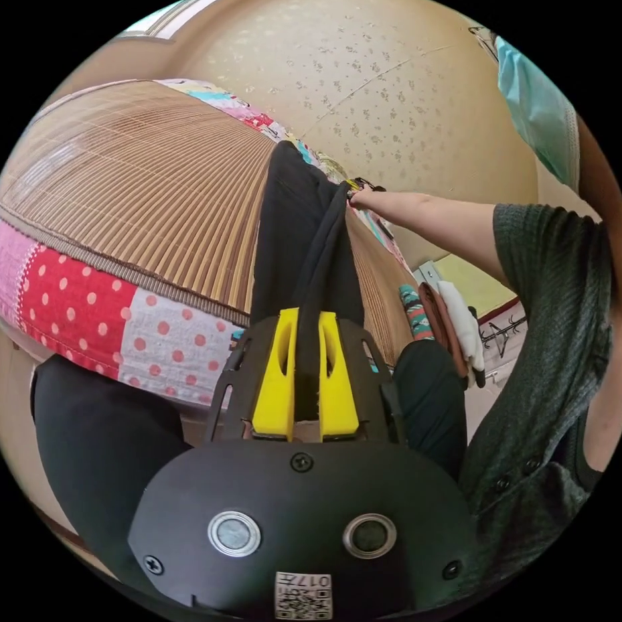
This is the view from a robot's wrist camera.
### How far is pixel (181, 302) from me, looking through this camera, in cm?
Estimated at 13.0cm.

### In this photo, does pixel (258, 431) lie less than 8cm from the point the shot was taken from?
Yes.

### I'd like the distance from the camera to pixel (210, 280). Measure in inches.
Roughly 6.2in from the viewpoint.

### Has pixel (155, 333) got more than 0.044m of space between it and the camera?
Yes.

